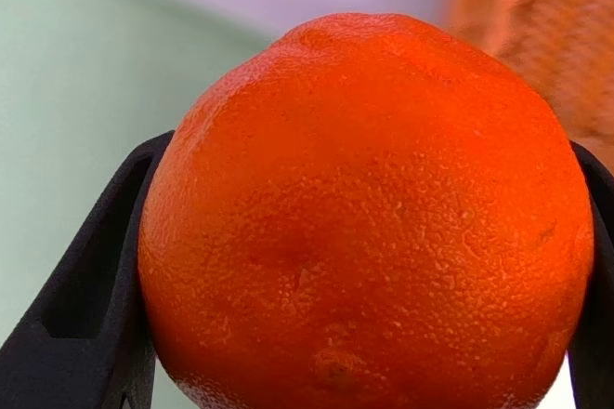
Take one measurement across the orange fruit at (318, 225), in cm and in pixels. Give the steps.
True size: about 6.1 cm
Opposite edges: (169, 147), (563, 355)
Size in the image = sqrt((563 - 169)^2 + (355 - 147)^2) = 446 px
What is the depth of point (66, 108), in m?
0.26
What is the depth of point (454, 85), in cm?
7.9
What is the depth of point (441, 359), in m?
0.07
